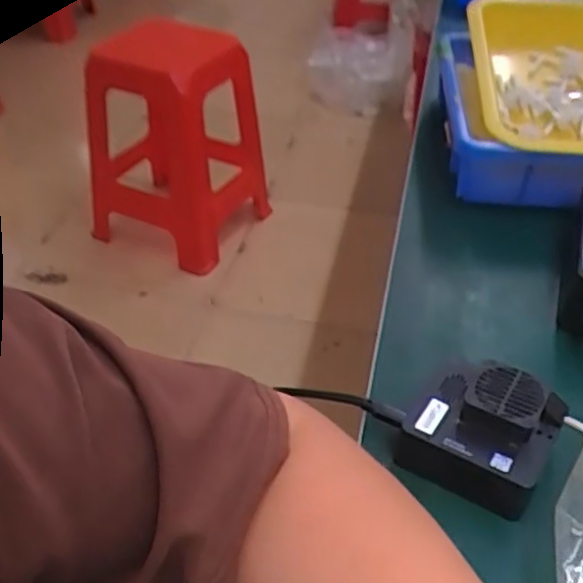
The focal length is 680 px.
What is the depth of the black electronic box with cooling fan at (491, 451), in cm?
38.9
